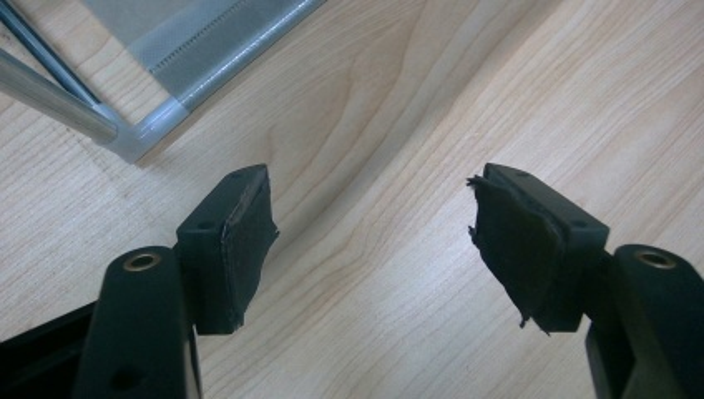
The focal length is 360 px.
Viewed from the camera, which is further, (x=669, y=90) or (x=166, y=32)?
(x=669, y=90)

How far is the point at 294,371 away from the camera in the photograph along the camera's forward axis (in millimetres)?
163

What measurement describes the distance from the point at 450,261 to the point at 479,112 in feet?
0.260

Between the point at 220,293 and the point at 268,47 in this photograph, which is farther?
the point at 268,47

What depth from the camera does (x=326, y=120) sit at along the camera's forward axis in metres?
0.180

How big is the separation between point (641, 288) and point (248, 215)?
8.1 centimetres

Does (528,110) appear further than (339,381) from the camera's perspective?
Yes

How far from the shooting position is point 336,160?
0.178m

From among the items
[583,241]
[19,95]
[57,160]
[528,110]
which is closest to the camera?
[583,241]

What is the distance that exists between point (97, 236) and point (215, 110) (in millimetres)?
78

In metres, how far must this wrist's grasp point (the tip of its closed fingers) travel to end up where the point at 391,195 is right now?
0.072

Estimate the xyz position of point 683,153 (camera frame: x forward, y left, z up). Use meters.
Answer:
(0.198, -0.184, 0.026)

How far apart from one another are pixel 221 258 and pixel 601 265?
77 millimetres

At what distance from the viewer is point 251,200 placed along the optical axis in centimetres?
9.4

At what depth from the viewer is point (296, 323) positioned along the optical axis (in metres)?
0.166

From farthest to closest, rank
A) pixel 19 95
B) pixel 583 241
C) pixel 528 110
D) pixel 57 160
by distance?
pixel 528 110 → pixel 57 160 → pixel 19 95 → pixel 583 241

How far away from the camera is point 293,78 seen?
18.1cm

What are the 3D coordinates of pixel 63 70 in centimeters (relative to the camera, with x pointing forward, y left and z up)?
(16.4, 13.2, 5.9)

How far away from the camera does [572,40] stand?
0.200 meters

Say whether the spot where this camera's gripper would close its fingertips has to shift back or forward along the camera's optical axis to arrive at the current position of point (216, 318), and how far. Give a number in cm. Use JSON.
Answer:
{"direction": "back", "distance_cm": 2.9}

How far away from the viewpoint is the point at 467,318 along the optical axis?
17.5 cm

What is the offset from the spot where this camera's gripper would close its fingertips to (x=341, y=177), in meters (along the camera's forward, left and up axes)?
(0.069, 0.010, 0.006)

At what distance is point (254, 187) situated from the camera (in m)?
0.098

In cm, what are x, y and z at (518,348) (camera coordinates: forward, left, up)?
(17.5, -8.1, -7.3)

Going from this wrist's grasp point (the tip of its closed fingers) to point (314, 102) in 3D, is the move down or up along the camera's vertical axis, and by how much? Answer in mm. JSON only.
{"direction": "up", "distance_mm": 44}

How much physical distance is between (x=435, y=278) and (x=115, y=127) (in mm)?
153

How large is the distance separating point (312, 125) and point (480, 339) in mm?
133
